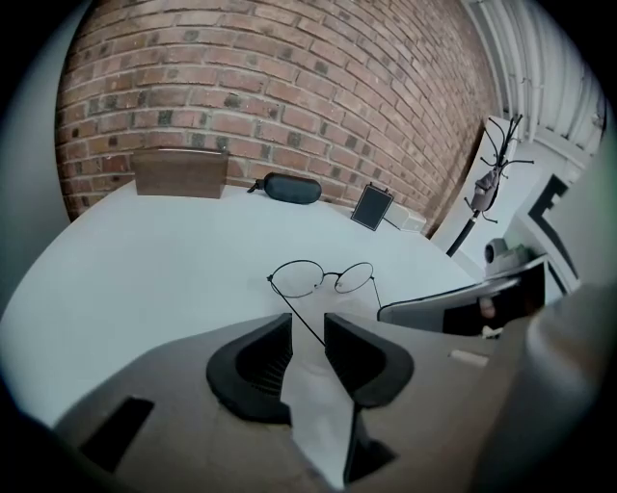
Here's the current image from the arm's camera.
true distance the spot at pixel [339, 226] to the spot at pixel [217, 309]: 31.7 centimetres
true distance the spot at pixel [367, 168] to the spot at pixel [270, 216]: 44.9 centimetres
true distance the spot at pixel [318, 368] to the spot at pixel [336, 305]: 7.7 centimetres
